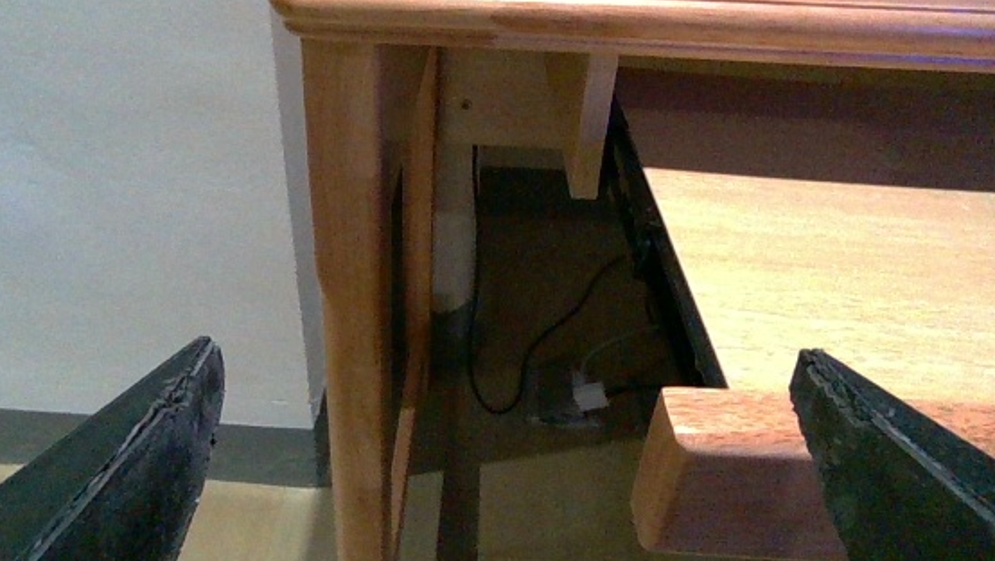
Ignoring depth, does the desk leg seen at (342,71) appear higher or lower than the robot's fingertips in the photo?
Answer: The desk leg seen at (342,71) is higher in the photo.
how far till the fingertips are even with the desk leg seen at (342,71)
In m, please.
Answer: About 0.243 metres along the axis.
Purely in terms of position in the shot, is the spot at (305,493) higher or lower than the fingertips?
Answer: The spot at (305,493) is lower in the shot.
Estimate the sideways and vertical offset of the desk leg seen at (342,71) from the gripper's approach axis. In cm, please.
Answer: Move 5.5 centimetres to the left and 3.6 centimetres down.
